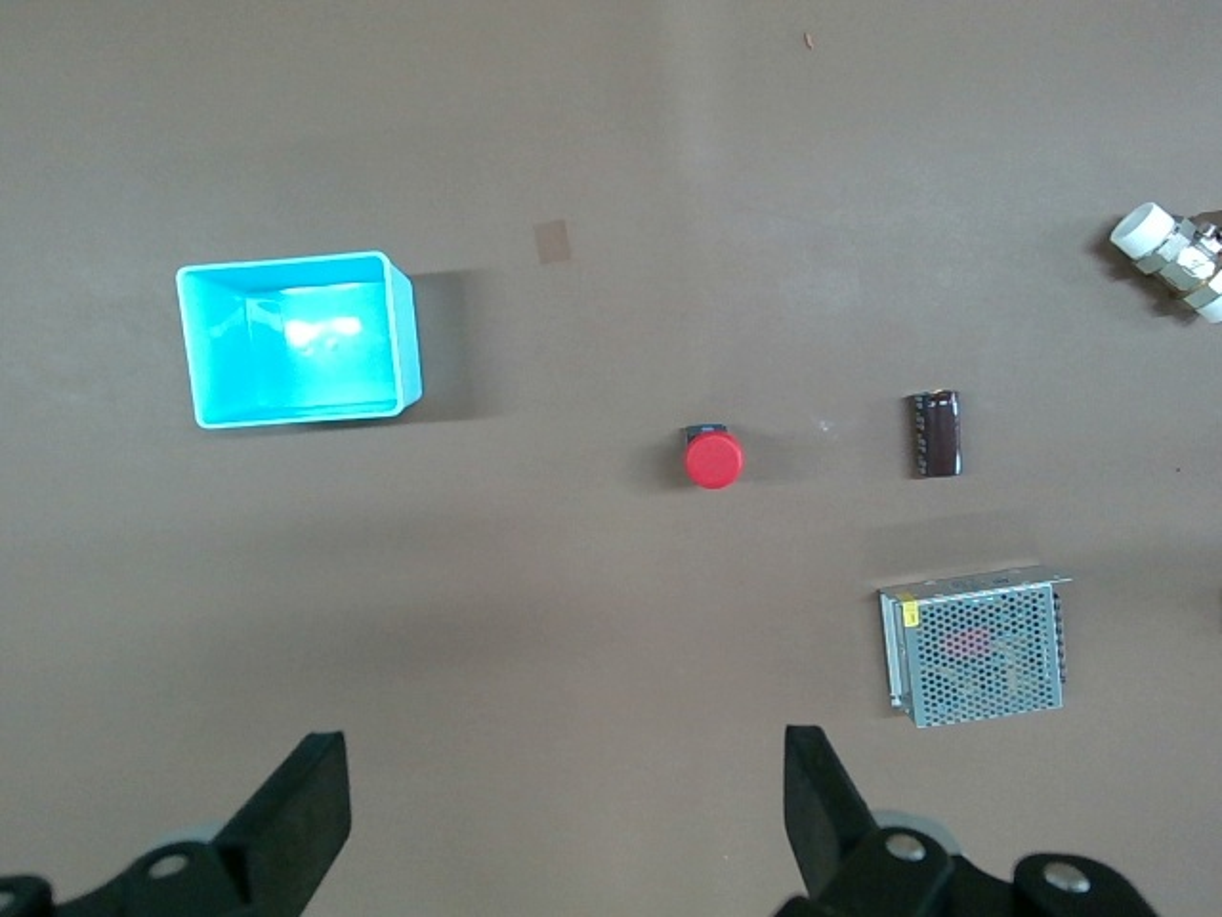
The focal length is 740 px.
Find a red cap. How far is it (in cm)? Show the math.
Position in the image: (715, 453)
Edges: (715, 430), (715, 488)
Span in pixels = 488 - 430 = 58 px
Physical span: about 3.8 cm
Distance from the camera = focal length * physical span / span in pixels = 740 * 3.8 / 58 = 48.5 cm
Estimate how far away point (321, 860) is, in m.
0.14
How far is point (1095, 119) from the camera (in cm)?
52.2
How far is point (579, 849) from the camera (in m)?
0.62
